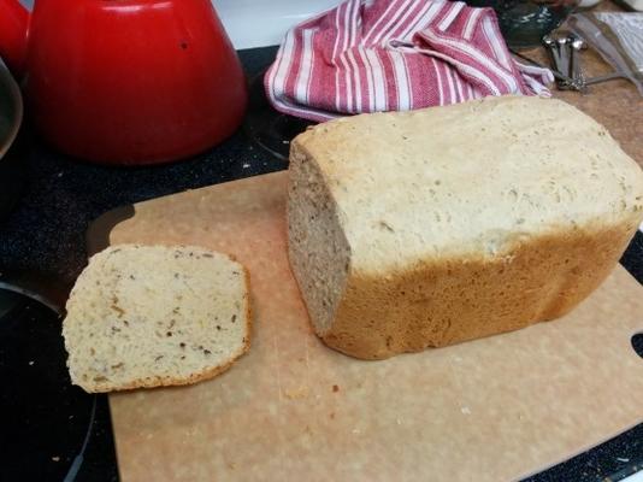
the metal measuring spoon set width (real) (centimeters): 5.6
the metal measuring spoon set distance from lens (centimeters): 110.6
